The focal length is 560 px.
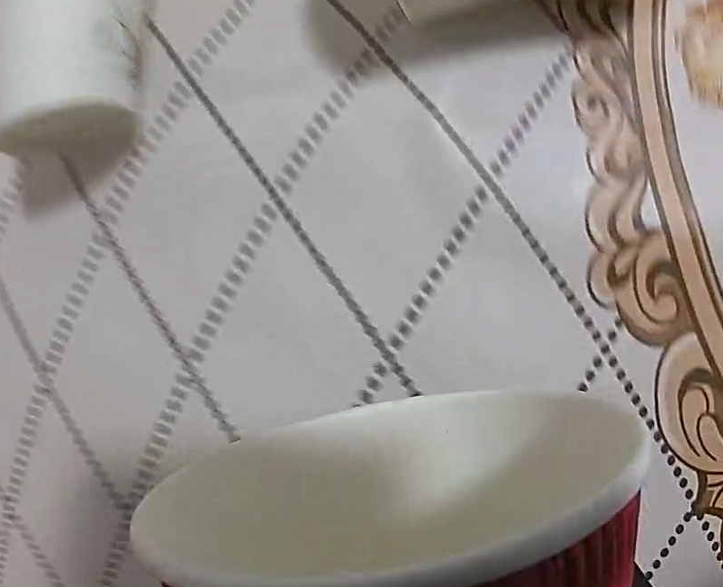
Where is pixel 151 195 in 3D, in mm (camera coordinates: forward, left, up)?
(182, 73, 36)

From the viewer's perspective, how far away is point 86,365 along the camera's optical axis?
0.596ft

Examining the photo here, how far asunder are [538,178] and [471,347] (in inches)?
2.22

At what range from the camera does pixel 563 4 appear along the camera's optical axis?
0.166 metres

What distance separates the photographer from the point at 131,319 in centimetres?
18.0

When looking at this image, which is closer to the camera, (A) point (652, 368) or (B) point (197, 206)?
(A) point (652, 368)

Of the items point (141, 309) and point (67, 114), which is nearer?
point (67, 114)

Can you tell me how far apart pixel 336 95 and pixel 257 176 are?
0.037 meters

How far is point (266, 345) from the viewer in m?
0.171

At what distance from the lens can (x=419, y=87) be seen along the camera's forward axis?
171 mm

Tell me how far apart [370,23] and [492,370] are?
124mm

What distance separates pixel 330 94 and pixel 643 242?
0.360 feet

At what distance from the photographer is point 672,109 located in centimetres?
15.8

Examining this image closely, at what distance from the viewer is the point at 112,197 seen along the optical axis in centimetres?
18.5

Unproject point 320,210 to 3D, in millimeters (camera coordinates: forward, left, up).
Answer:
(172, 13, 26)

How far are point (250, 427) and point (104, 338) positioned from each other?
0.063 meters

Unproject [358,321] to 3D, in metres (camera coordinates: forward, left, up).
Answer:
(0.167, 0.001, -0.009)

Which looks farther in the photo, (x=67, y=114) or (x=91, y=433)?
(x=91, y=433)

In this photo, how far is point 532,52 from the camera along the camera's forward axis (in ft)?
0.546

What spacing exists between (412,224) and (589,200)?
0.055 m

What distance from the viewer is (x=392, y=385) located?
0.164m
